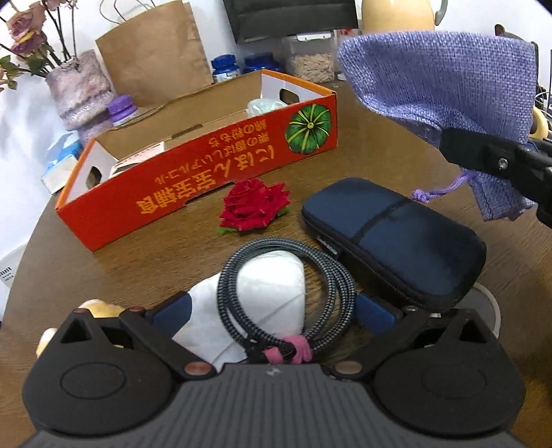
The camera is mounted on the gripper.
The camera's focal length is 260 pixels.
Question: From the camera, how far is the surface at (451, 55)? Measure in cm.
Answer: Approximately 7.0 cm.

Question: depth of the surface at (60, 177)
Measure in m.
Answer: Approximately 0.403 m.

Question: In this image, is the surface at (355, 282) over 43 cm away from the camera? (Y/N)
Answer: N.

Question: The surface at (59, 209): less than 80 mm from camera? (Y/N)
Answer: N.

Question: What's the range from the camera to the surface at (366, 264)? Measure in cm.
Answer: Approximately 14.9 cm.

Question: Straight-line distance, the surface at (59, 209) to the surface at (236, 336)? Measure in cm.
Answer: Approximately 22.5 cm.

